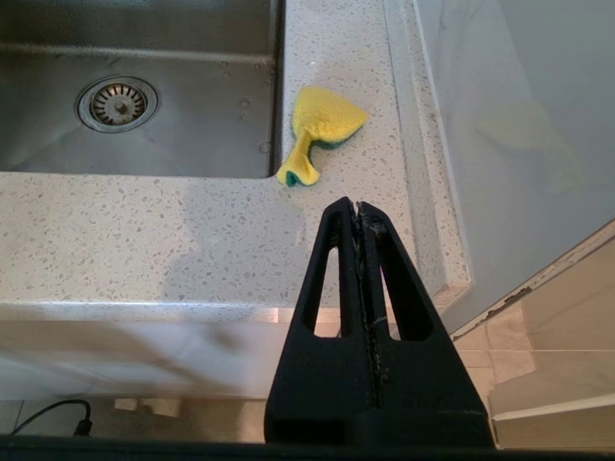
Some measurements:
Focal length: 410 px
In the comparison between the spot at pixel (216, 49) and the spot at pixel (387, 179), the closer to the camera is the spot at pixel (387, 179).
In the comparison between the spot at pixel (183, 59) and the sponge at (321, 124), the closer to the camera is the sponge at (321, 124).
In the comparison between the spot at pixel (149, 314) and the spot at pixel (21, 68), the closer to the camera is the spot at pixel (149, 314).
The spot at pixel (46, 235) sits 0.292 meters from the camera.
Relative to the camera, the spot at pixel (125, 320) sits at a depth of 0.300 meters.
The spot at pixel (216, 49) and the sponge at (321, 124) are 0.437 meters apart.
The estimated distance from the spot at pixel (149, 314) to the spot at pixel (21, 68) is 0.576 meters.
